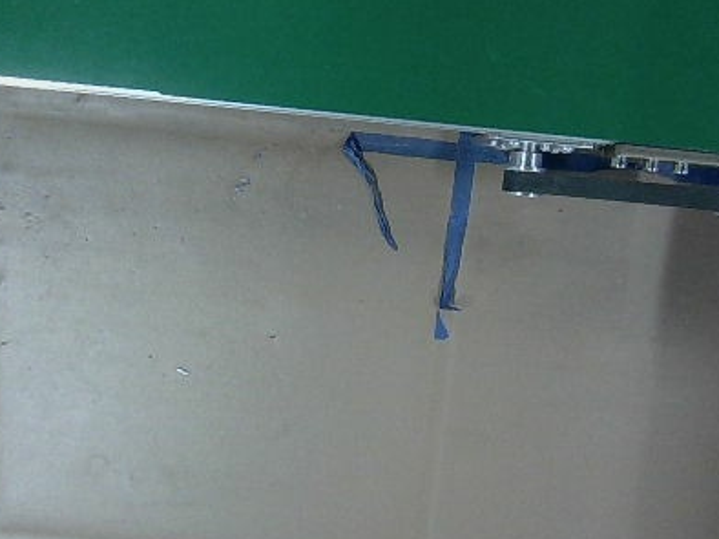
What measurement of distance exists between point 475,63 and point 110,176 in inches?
8.04

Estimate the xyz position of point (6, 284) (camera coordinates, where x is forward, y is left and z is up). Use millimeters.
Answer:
(462, 193, -8)

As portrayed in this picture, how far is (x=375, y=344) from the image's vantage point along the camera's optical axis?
46.5cm

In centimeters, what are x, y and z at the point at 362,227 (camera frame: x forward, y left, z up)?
(45.9, -0.1, 2.3)

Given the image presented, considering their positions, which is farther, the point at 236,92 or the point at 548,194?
the point at 548,194

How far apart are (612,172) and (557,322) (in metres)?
0.098

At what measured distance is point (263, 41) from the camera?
383 mm

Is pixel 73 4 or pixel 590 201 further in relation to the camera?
pixel 590 201

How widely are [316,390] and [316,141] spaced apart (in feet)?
0.444

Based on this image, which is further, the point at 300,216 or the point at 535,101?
the point at 300,216

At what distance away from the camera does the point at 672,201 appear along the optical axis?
0.393 m

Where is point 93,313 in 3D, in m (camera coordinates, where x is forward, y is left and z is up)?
(0.464, 0.145, -0.024)

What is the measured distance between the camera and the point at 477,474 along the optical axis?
472 millimetres

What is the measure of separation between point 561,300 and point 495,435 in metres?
0.083

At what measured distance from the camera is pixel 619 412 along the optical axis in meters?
0.468

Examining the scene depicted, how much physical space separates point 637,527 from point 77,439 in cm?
31.7

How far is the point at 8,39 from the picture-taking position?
382mm

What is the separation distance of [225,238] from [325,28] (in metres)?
0.132

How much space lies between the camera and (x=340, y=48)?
383 millimetres

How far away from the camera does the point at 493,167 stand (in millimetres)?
455

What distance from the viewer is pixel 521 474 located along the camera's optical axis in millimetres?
472
